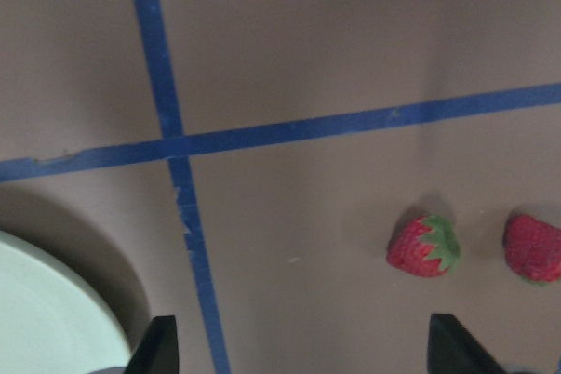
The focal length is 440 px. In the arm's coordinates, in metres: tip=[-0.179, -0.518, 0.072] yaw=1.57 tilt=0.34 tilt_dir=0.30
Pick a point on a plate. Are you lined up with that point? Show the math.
Plate: pixel (41, 330)
Spot straight below the gripper: (280, 225)
Offset right in the picture ≈ -0.131 m
Offset up in the picture ≈ -0.051 m
Picture right, in the arm's axes = (cos(yaw), sin(yaw)) = (cos(1.57), sin(1.57)) = (0.001, 1.000)
Picture up, in the arm's axes = (-sin(yaw), cos(yaw)) = (-1.000, 0.001)
Move = offset right * picture right + offset up * picture up = -0.131 * (0.001, 1.000) + (-0.051) * (-1.000, 0.001) = (0.051, -0.131) m
New position = tip + move = (-0.179, -0.518) + (0.051, -0.131) = (-0.128, -0.649) m
Distance to move = sqrt(0.051^2 + (-0.131)^2) = 0.141 m
Lined up (within 0.02 m)? 0.141 >= 0.02, so no
